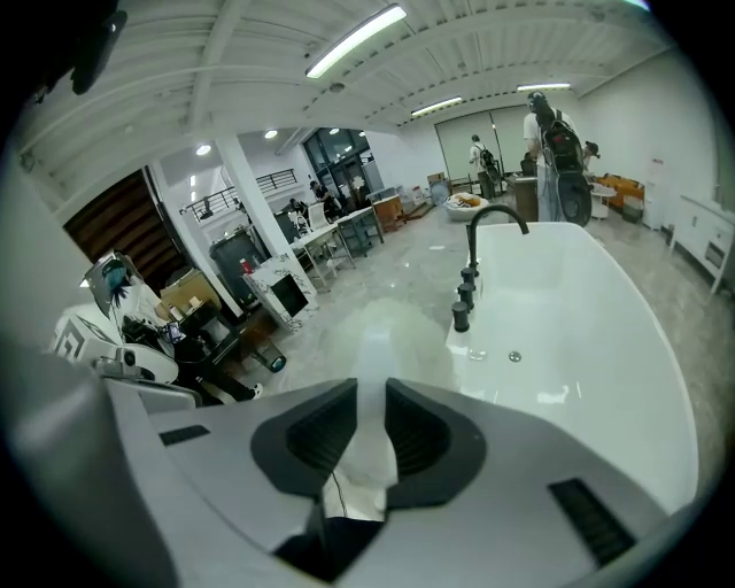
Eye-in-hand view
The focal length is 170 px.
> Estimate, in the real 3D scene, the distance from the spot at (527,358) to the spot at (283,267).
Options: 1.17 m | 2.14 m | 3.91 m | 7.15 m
2.14 m
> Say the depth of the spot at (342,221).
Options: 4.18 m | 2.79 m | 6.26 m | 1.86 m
2.79 m
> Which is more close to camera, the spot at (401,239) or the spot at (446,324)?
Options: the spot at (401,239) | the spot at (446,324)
the spot at (446,324)
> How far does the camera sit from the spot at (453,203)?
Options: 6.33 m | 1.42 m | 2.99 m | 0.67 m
2.99 m
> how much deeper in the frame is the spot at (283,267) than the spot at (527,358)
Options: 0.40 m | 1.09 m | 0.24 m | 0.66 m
1.09 m
